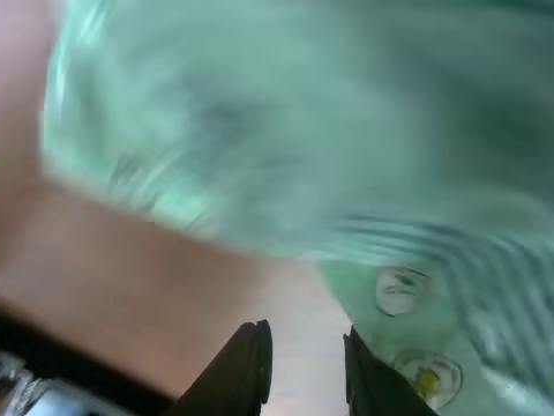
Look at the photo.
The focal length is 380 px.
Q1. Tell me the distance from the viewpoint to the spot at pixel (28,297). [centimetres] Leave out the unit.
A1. 21.8

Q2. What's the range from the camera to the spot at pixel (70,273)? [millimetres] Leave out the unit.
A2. 178

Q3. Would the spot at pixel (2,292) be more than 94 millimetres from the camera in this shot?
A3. Yes

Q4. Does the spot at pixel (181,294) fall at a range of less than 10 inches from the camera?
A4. Yes

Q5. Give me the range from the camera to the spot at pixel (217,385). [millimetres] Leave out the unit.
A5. 65

